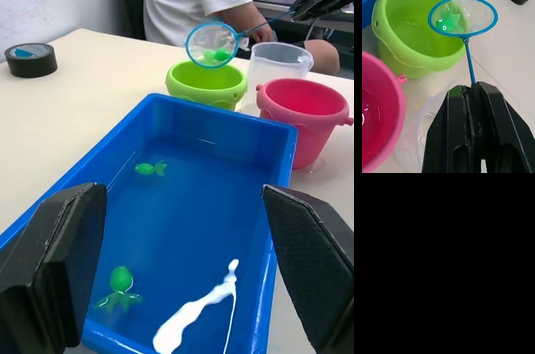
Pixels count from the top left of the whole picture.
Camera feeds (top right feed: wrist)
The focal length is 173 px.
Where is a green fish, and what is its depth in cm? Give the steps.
Position in the image: (447, 21)
Edges: (437, 19), (459, 19)
Size in the image = 459 - 437 = 22 px
Physical size ≈ 2.4 cm
Distance from the camera = focal length × physical size / size in the image = 173 × 2.4 / 22 = 18.9 cm
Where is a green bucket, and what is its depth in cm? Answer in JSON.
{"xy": [413, 29], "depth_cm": 26.3}
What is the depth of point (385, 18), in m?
0.166
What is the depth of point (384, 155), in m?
0.133
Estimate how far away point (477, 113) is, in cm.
7.0
